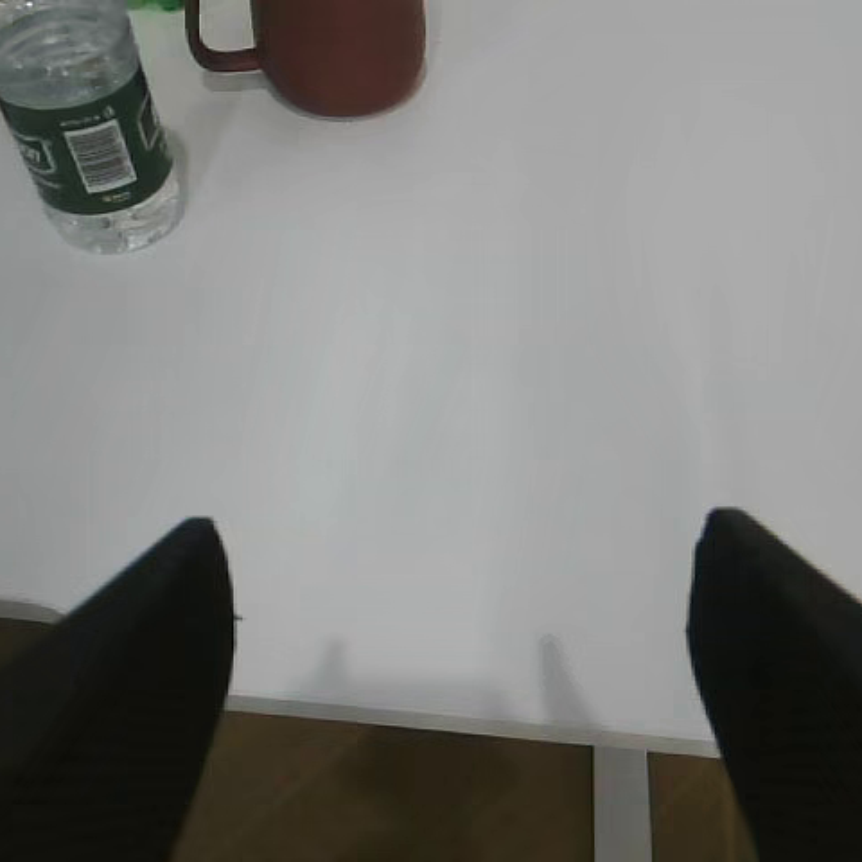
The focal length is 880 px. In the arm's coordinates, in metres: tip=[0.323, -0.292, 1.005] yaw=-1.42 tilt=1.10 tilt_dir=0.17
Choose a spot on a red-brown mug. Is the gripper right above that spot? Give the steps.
Red-brown mug: pixel (342, 58)
Going straight down, the gripper lands at: (483, 822)
Error right in the image ≈ -0.052 m
Error up in the image ≈ 0.290 m
Image right, in the arm's axes = (cos(yaw), sin(yaw)) = (cos(-1.42), sin(-1.42)) = (0.150, -0.989)
Image up, in the arm's axes = (-sin(yaw), cos(yaw)) = (0.989, 0.150)
Move = error right * image right + error up * image up = -0.052 * (0.150, -0.989) + 0.290 * (0.989, 0.150) = (0.279, 0.095) m
Goal = tip + move = (0.323, -0.292) + (0.279, 0.095) = (0.602, -0.197) m
Length of the move = sqrt(0.279^2 + 0.095^2) = 0.295 m
Lined up (within 0.02 m)? 0.295 >= 0.02, so no
